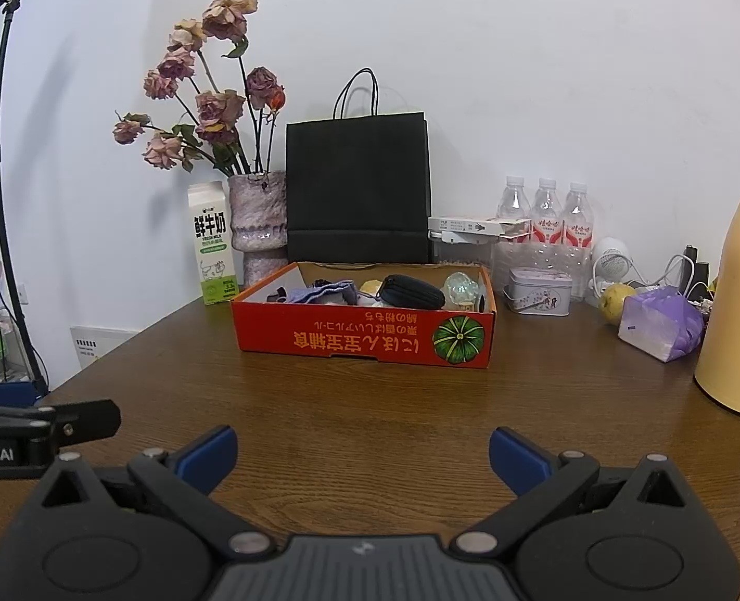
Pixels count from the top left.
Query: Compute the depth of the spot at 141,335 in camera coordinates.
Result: 57.1 centimetres.
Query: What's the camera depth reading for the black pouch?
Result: 41.2 centimetres.
